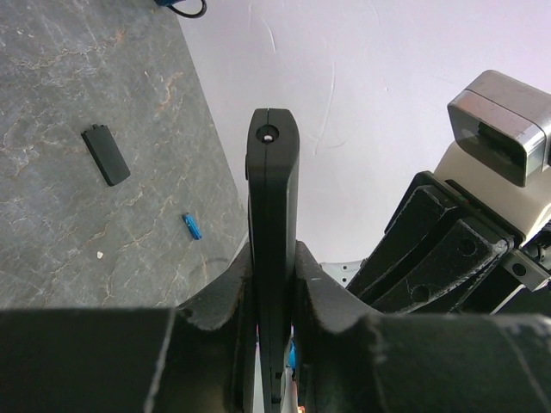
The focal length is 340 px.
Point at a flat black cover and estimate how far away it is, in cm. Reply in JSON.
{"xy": [106, 155], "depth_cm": 33.2}
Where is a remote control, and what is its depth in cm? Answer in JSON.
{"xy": [273, 198], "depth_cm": 8.2}
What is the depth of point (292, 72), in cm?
70.4
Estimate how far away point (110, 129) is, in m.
0.357
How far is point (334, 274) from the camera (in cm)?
49.9
